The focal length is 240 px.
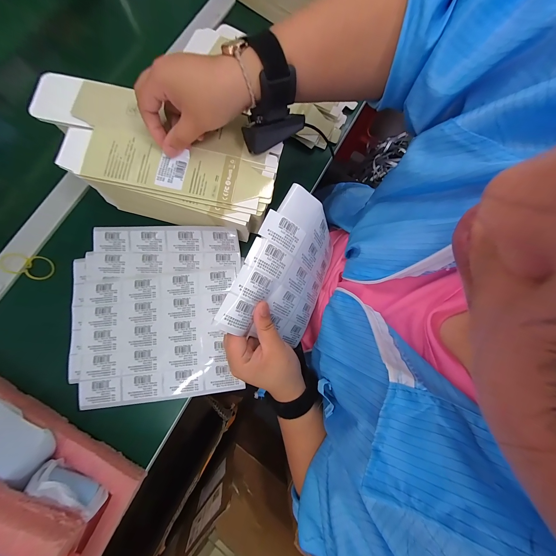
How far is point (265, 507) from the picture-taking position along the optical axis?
56.9 centimetres

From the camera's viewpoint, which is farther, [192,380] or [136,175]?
[192,380]

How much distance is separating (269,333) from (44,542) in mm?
240

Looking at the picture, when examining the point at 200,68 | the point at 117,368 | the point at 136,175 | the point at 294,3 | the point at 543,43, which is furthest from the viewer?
the point at 294,3

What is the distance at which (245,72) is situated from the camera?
0.21 meters

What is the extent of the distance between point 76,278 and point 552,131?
50.8 cm

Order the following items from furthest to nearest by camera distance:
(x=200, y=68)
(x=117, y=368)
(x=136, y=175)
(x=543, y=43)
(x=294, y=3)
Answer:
(x=294, y=3) → (x=117, y=368) → (x=136, y=175) → (x=200, y=68) → (x=543, y=43)

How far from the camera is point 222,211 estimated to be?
0.27 meters

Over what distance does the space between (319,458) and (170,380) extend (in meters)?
0.20

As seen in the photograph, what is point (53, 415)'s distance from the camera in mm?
292

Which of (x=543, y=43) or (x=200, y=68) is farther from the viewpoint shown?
(x=200, y=68)

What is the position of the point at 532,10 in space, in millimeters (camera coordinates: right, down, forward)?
(180, -189, 166)

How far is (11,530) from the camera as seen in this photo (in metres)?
0.18

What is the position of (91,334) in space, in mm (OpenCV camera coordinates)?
(-249, 76, 315)

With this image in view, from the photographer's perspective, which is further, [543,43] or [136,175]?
[136,175]

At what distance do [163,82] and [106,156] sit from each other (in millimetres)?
111

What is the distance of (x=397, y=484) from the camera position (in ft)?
0.48

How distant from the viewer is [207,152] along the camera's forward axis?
0.907ft

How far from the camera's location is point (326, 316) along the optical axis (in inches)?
11.76

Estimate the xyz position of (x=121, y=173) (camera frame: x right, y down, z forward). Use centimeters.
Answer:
(-17.2, -11.5, 25.9)

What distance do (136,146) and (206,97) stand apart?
0.11 meters

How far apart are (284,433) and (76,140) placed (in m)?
0.42

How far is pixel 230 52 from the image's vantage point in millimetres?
206
